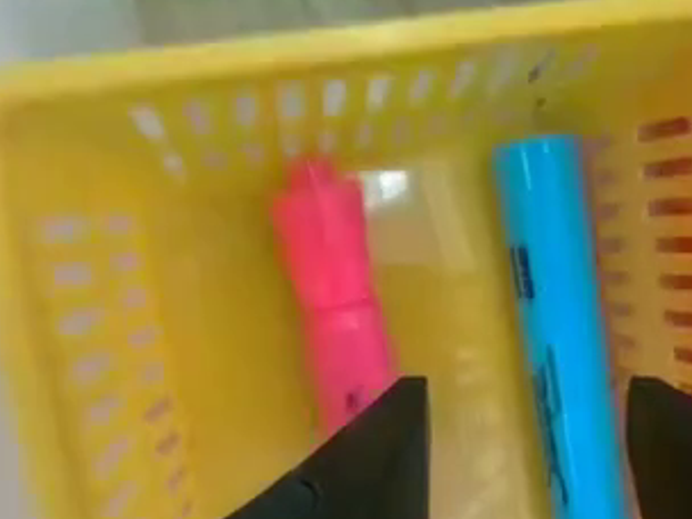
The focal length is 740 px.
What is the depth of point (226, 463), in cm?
15.3
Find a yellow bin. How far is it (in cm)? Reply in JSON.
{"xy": [128, 149], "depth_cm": 11.6}
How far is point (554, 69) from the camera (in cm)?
12.4
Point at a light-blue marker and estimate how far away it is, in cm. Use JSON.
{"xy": [538, 165], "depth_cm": 14.6}
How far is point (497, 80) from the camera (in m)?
0.12
